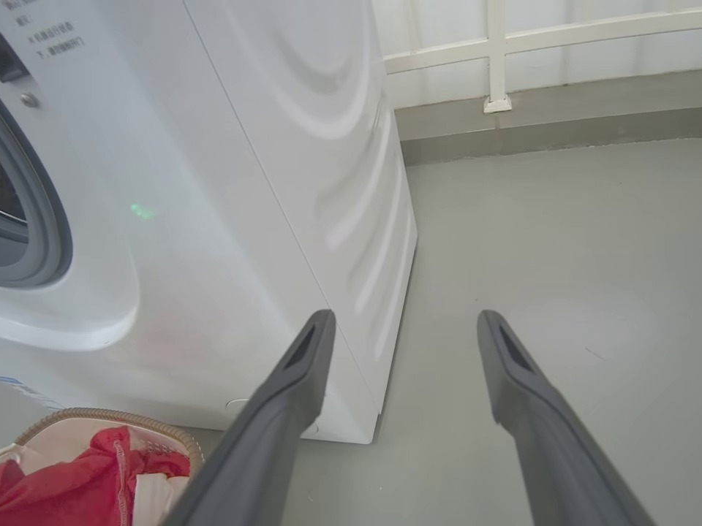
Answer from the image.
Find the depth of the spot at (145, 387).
462 mm.

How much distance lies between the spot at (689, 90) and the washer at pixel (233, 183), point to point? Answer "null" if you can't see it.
Best guess: 1180 mm.

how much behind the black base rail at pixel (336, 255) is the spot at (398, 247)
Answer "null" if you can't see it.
null

